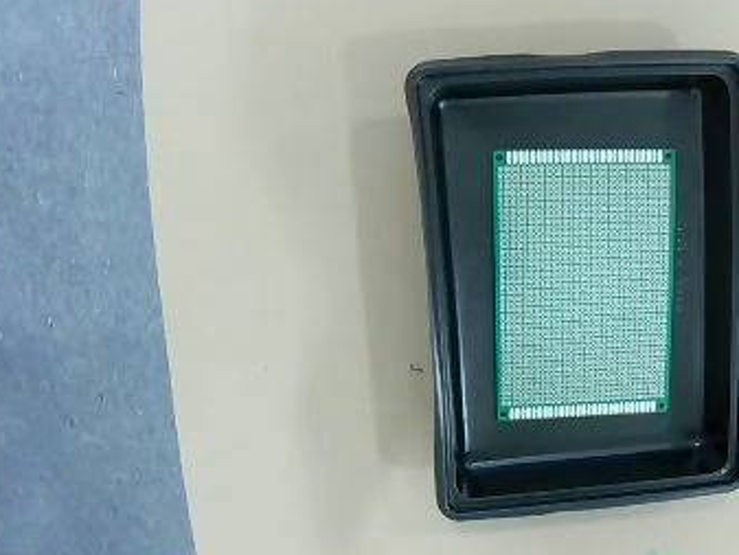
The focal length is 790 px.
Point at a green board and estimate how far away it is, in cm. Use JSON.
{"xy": [584, 216], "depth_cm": 33.0}
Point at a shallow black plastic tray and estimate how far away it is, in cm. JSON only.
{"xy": [685, 102], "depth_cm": 31.5}
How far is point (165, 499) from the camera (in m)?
1.330
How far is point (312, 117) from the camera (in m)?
0.320
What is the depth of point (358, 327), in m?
0.344
